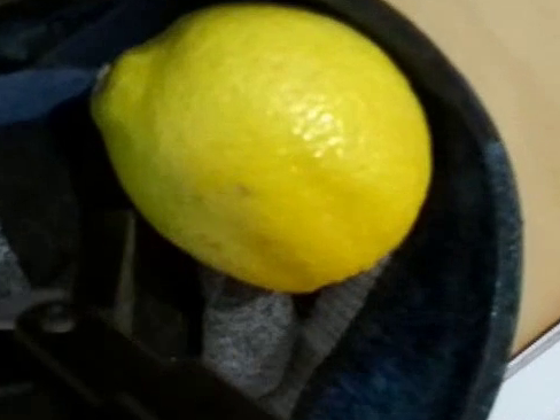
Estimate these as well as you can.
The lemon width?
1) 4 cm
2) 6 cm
2
